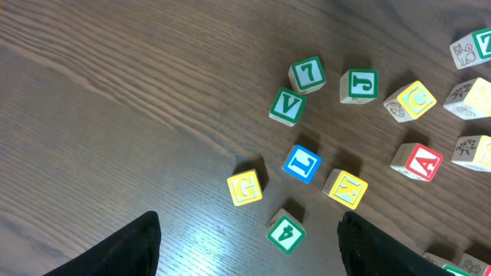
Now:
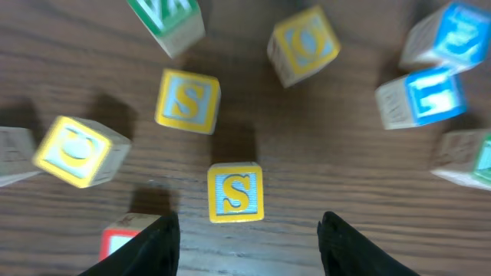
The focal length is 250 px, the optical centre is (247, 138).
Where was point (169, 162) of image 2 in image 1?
[434, 126]
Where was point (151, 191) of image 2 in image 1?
[418, 137]
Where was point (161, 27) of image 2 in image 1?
[485, 53]
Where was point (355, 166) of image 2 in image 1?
out of view
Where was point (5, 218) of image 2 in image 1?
[337, 120]
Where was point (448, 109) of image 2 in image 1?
out of view
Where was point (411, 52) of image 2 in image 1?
out of view
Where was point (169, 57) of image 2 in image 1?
[456, 68]
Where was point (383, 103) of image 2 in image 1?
out of view
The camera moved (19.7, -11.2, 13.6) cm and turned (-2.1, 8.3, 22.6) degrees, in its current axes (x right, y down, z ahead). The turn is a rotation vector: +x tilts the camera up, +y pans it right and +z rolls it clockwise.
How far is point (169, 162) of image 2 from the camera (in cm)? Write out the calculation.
Match in image 1: (434, 126)
Lens distortion: small
Corrected for the turn = (434, 126) rotated by (2.1, -8.3, -22.6) degrees = (366, 60)
Parallax in x = 366 − 169 = 197 px
Pixels from centre = 366 − 247 = 119 px
Depth = (focal length × move right − pixels from centre × move ahead) ÷ parallax = (250 × 19.7 − 119 × 13.6) ÷ 197 = (4925 − 1618.4) ÷ 197 = 3306.6 ÷ 197 = 16.8 cm
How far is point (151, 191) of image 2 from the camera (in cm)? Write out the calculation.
Match in image 1: (418, 137)
Lens distortion: small
Corrected for the turn = (418, 137) rotated by (2.1, -8.3, -22.6) degrees = (357, 74)
Parallax in x = 357 − 151 = 206 px
Pixels from centre = 357 − 247 = 110 px
Depth = (focal length × move right − pixels from centre × move ahead) ÷ parallax = (250 × 19.7 − 110 × 13.6) ÷ 206 = (4925 − 1496) ÷ 206 = 3429 ÷ 206 = 16.6 cm
